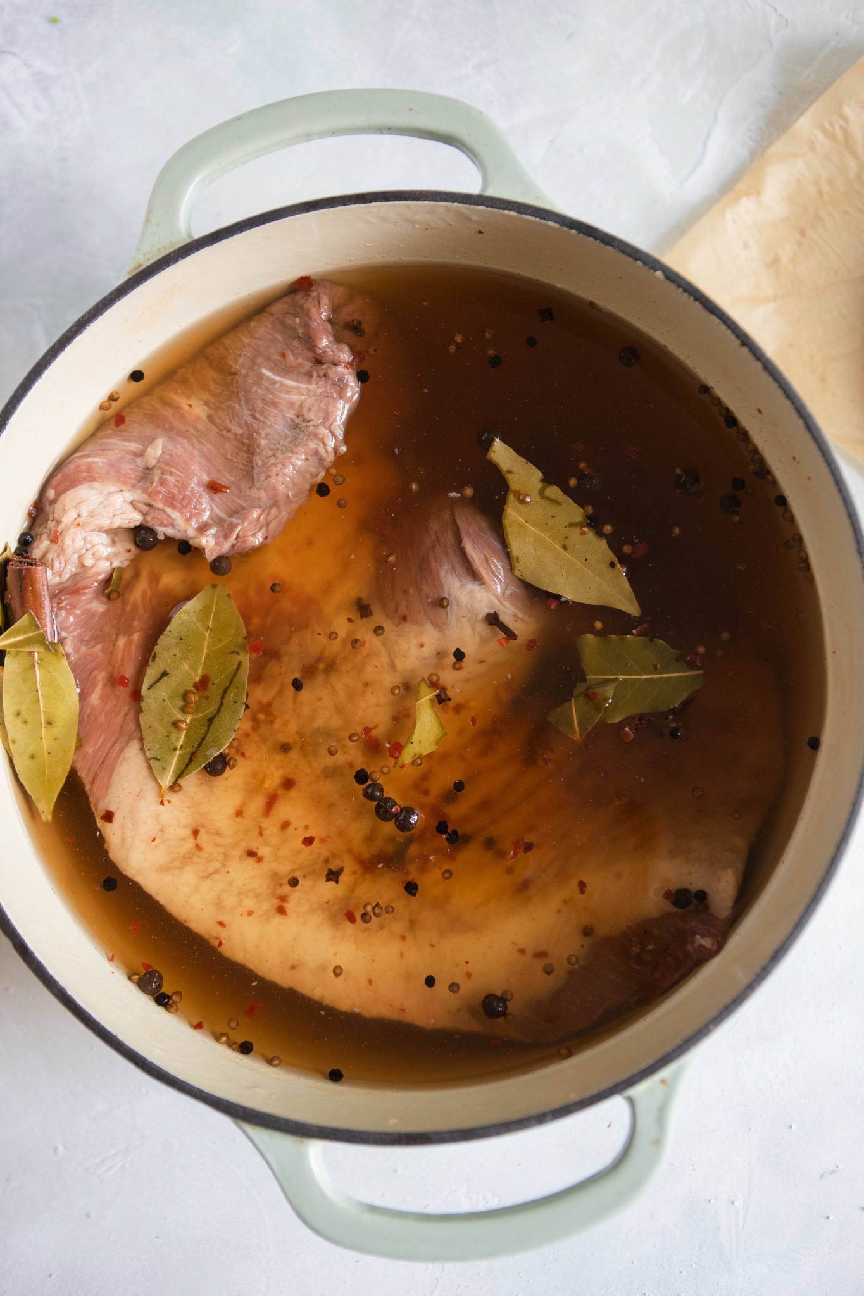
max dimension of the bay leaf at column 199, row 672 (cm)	6.8
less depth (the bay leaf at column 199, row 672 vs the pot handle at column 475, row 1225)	pot handle
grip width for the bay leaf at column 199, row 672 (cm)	3.2
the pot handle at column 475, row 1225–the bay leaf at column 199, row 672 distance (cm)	17.7
